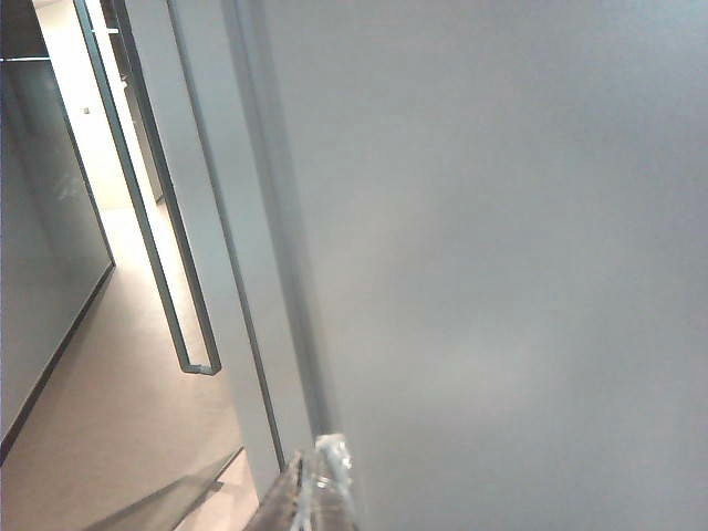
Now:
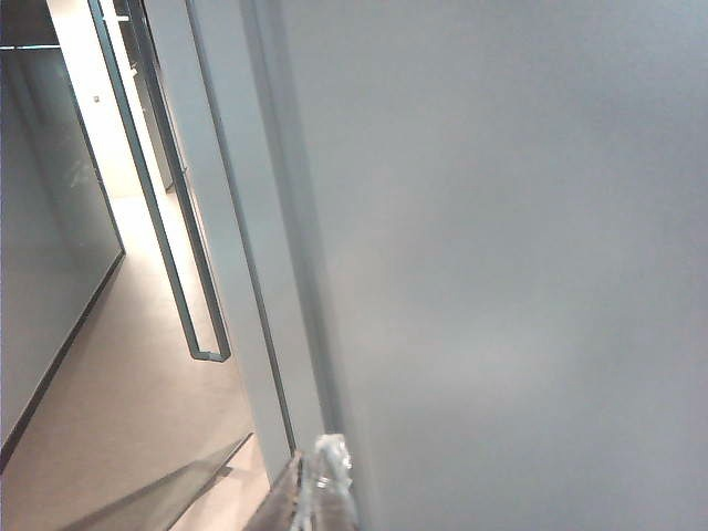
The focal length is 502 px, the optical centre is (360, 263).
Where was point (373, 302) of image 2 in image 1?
[361, 311]
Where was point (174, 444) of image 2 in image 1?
[164, 458]
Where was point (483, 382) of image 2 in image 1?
[474, 391]
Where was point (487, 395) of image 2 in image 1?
[478, 404]
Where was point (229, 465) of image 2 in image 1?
[220, 480]
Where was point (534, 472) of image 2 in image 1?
[527, 482]
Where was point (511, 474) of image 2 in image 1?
[504, 484]
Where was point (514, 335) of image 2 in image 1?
[504, 343]
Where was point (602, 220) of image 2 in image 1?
[590, 226]
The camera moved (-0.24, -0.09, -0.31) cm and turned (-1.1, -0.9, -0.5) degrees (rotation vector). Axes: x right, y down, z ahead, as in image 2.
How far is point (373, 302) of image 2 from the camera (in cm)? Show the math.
In image 1: (361, 311)
Lens distortion: small
Without the rotation = (361, 311) rotated by (1.1, 0.9, 0.5) degrees = (369, 301)
Disparity in x = 369 − 373 = -4 px, too small to triangulate
Estimated depth ≈ 27.0 cm
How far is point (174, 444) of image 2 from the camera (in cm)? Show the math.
In image 1: (164, 458)
Lens distortion: small
Without the rotation = (164, 458) rotated by (1.1, 0.9, 0.5) degrees = (173, 444)
Disparity in x = 173 − 174 = -1 px, too small to triangulate
Estimated depth ≈ 183.5 cm
